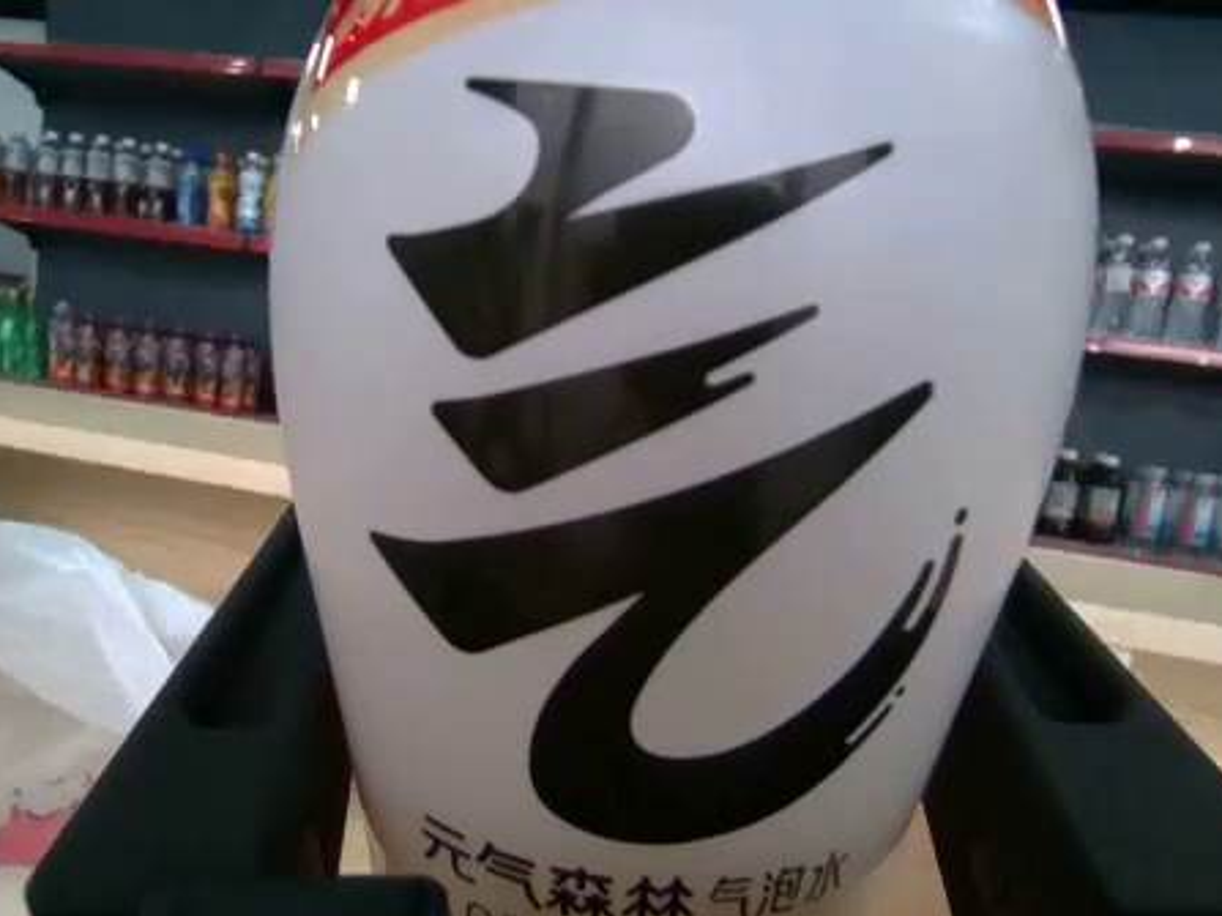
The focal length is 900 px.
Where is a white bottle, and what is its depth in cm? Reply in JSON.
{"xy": [673, 438], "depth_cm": 6.1}
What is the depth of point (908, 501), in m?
0.066
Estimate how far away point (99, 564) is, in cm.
44.6
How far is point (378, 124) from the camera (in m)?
0.060
